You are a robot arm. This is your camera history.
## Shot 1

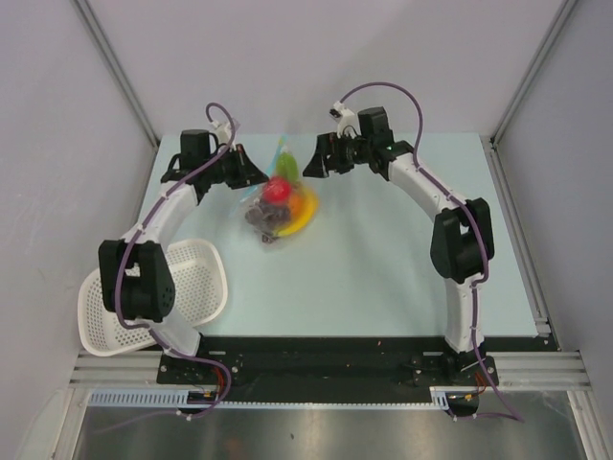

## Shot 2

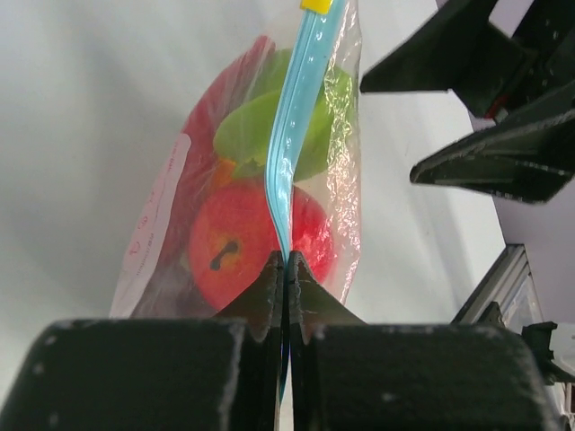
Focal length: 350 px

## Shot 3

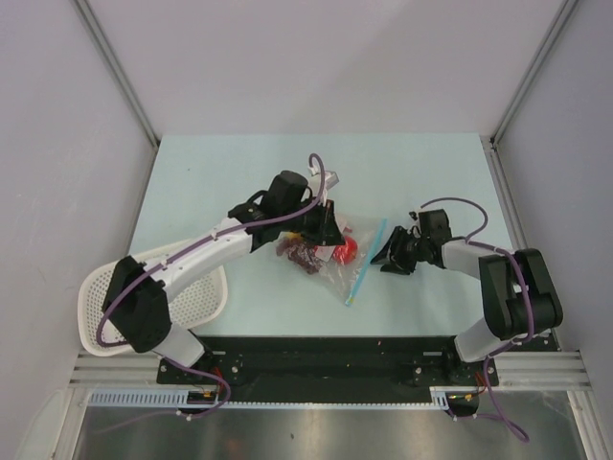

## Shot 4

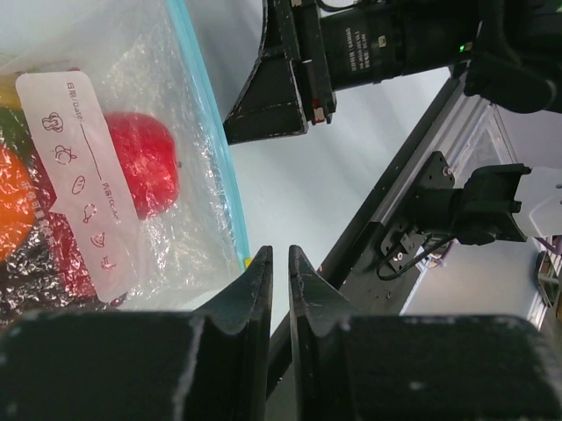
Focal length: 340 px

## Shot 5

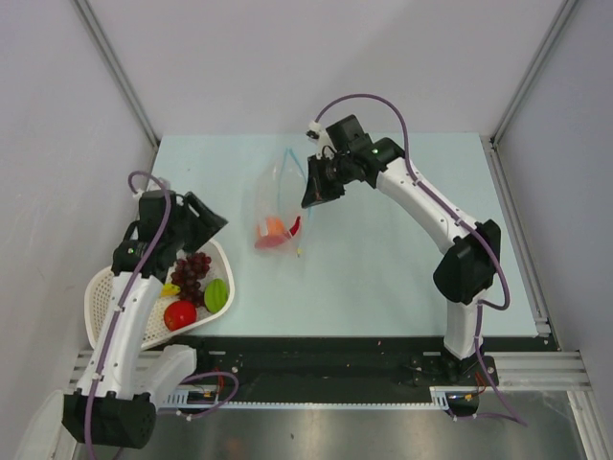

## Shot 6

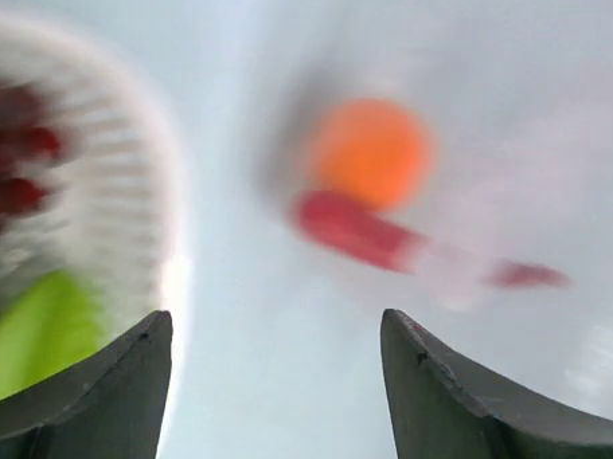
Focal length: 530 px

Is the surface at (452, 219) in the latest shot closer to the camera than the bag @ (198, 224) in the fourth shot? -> No
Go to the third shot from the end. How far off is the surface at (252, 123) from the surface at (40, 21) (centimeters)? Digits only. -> 17.0
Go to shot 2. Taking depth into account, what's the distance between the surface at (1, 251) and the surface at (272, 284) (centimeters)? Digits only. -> 24.1
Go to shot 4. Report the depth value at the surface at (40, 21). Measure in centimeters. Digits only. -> 25.1
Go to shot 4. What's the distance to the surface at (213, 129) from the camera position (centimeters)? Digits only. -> 32.8
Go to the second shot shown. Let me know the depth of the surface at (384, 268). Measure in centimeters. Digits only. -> 50.8
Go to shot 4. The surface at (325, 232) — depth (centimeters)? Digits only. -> 41.7
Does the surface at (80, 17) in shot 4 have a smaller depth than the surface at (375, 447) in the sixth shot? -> Yes
